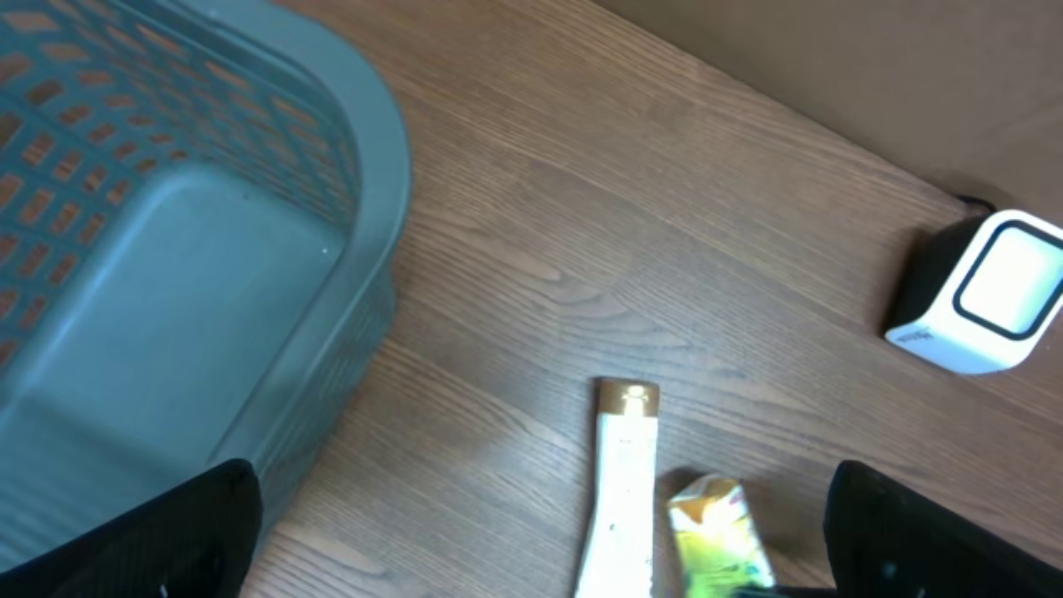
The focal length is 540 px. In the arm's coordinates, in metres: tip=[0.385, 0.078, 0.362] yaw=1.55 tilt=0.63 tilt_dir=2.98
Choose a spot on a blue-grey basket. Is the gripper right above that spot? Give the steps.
Blue-grey basket: pixel (190, 72)
Where the gripper would land: (487, 412)
Offset right in the image ≈ -0.156 m
Offset up in the image ≈ 0.173 m
Image right, in the arm's axes = (cos(yaw), sin(yaw)) = (cos(1.55), sin(1.55)) = (0.021, 1.000)
Image up, in the arm's axes = (-sin(yaw), cos(yaw)) = (-1.000, 0.021)
Move = offset right * image right + offset up * image up = -0.156 * (0.021, 1.000) + 0.173 * (-1.000, 0.021) = (-0.176, -0.152) m
Goal = tip + move = (0.385, 0.078) + (-0.176, -0.152) = (0.209, -0.074) m
Distance to move = sqrt((-0.176)^2 + (-0.152)^2) = 0.233 m
Lined up (within 0.02 m)? 0.233 >= 0.02, so no
